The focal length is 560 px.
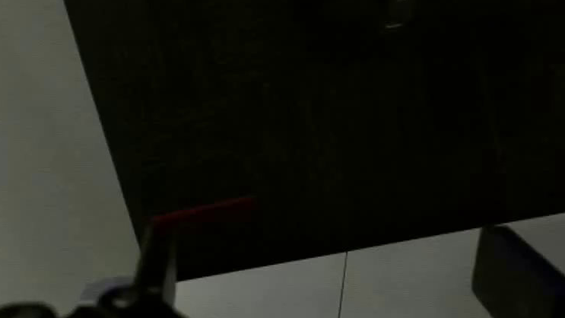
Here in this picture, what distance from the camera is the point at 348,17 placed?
1.539 m

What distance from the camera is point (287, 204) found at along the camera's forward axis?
162.3cm

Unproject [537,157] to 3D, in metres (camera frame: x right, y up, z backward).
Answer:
(0.657, 0.003, -1.547)

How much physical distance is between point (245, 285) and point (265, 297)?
6.7cm

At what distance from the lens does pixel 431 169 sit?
1.573 metres

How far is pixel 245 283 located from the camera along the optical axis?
0.984 m

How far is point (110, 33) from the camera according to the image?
5.249ft

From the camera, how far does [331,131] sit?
5.208 feet

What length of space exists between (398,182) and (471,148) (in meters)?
0.205

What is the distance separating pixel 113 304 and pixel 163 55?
1.559 m

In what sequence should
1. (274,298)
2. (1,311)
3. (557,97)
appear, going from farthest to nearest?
(557,97) → (274,298) → (1,311)

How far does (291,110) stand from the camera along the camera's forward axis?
1591mm

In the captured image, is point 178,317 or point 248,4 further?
point 248,4

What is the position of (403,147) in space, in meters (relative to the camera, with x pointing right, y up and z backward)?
(0.324, 0.029, -1.573)

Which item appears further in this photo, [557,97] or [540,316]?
[557,97]

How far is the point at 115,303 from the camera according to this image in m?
0.108

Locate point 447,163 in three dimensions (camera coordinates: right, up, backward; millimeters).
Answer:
(439, -13, -1567)

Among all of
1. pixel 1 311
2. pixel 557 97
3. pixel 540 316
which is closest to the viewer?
pixel 1 311

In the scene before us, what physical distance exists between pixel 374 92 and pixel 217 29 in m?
0.471

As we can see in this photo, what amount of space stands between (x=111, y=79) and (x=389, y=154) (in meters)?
0.828

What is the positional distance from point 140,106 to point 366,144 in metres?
0.659

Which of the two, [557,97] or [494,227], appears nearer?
[494,227]

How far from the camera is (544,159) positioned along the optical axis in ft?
5.077
